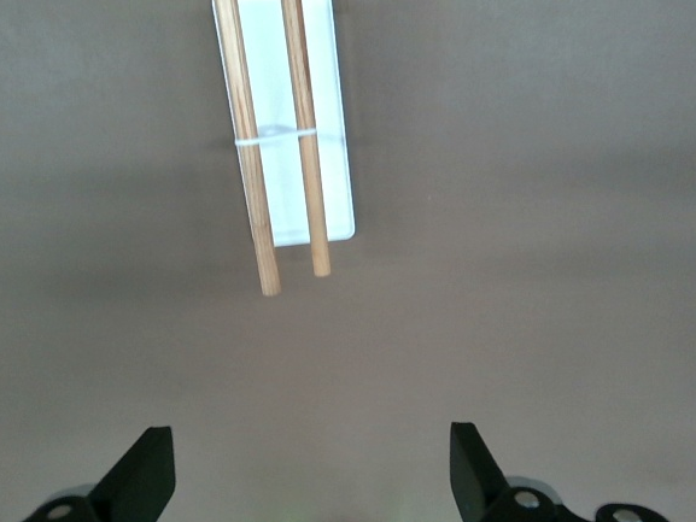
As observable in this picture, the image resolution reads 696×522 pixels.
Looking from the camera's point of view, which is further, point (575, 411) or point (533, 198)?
point (575, 411)

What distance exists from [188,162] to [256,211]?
0.512ft

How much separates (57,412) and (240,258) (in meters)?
0.298

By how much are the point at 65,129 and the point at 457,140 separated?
0.379 meters

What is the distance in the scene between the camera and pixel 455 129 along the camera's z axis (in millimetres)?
454

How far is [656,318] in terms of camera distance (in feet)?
1.743

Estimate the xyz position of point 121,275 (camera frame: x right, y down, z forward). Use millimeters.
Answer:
(-241, 15, 492)

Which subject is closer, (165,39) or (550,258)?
(165,39)

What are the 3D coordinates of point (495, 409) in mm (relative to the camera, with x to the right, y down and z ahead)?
(177, 179, 565)

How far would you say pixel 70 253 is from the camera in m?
0.482

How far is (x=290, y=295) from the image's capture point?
1.664ft

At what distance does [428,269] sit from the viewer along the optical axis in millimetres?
502

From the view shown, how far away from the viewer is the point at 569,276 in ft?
1.673

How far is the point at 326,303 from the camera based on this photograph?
0.511m

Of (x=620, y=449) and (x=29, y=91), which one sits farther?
(x=620, y=449)

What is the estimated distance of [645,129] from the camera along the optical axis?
460 mm

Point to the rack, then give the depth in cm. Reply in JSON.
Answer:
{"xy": [282, 119], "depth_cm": 43.6}

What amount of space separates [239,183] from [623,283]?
0.428 m
